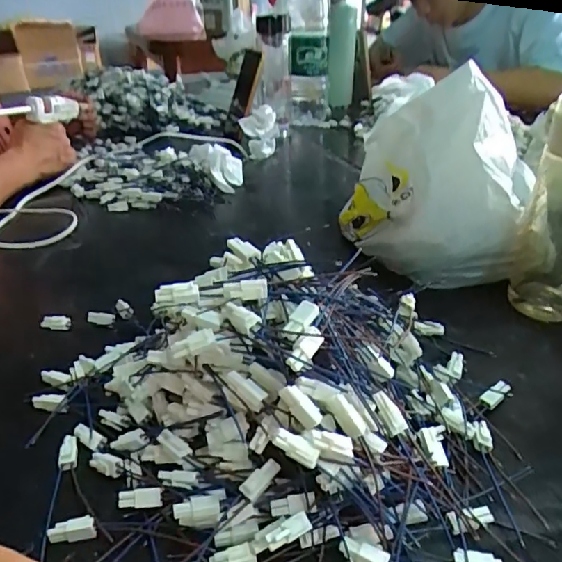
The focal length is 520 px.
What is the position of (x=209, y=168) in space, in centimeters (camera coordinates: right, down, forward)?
(-11.1, -17.5, 81.4)

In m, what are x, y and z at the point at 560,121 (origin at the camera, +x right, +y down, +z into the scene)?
(0.218, -0.124, 0.410)

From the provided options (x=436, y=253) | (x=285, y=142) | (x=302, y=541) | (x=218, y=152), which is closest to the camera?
(x=302, y=541)

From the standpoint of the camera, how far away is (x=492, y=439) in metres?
0.35

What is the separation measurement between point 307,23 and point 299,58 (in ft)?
0.37

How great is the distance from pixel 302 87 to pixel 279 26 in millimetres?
188

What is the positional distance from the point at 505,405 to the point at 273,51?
0.78 m

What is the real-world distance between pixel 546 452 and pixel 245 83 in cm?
101.2

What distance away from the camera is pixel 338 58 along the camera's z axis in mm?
1164

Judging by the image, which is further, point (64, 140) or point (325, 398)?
point (64, 140)

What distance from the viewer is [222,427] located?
0.30 metres

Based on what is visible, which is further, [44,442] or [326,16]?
[326,16]

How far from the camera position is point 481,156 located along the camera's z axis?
46.5 centimetres

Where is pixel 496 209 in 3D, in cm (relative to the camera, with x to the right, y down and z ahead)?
(19.2, -6.4, 46.6)

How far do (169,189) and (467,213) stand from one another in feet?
1.47

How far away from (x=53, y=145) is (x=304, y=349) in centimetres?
70.3

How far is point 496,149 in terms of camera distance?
1.630 feet

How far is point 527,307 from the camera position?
0.52m

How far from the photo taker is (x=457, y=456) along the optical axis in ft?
1.10

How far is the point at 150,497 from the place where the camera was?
302 mm

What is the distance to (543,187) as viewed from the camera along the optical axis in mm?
476

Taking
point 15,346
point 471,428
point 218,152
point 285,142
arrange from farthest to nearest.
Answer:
point 285,142
point 218,152
point 15,346
point 471,428
